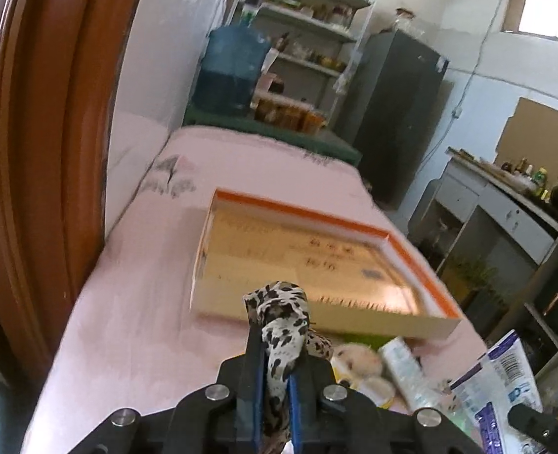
pixel (324, 294) range from camera	32.1 centimetres.
estimated depth of pixel (313, 42)	221.4 centimetres.
pixel (527, 223) range from camera	99.9 centimetres.
